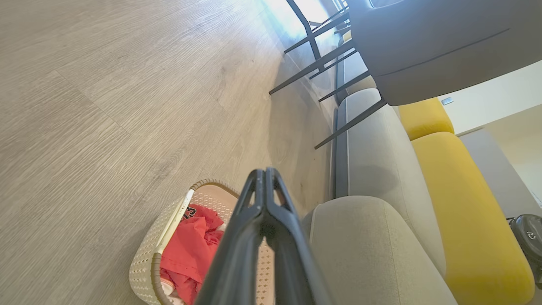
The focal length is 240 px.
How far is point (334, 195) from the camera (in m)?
1.235
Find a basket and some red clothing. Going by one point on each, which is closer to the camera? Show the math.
Basket: at (209, 194), depth ~ 51.1 cm
Red clothing: at (194, 242), depth ~ 46.1 cm
Depths: 46.1 < 51.1
Answer: red clothing
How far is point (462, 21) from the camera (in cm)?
72.7
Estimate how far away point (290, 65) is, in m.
1.459
